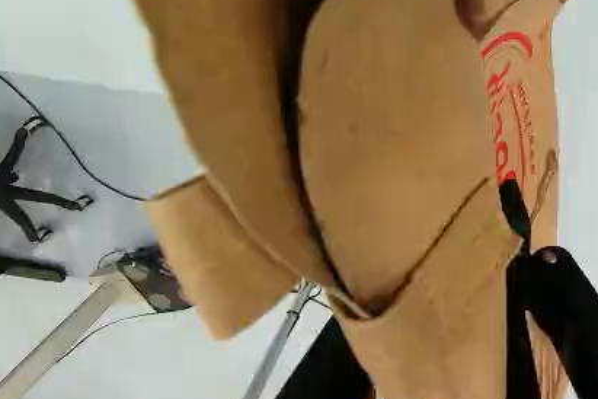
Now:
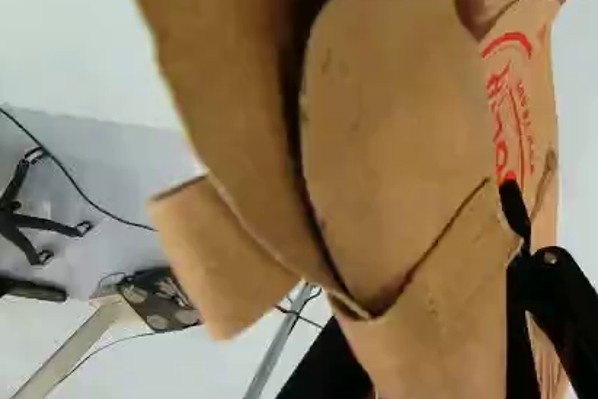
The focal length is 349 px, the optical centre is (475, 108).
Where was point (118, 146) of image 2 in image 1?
[120, 114]
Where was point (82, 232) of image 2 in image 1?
[82, 206]
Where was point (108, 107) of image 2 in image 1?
[110, 71]
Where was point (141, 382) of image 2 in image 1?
[142, 366]
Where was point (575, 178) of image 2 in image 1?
[595, 149]
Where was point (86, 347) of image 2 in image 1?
[85, 326]
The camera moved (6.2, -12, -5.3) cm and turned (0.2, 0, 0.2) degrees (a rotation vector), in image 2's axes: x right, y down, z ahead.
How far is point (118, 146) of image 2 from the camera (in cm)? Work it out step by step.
Same point in image 1: (120, 114)
Lens distortion: too large to triangulate
Depth ≈ 137.3 cm
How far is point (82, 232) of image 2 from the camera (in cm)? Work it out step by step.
Same point in image 1: (82, 206)
Lens distortion: too large to triangulate
Depth ≈ 148.7 cm
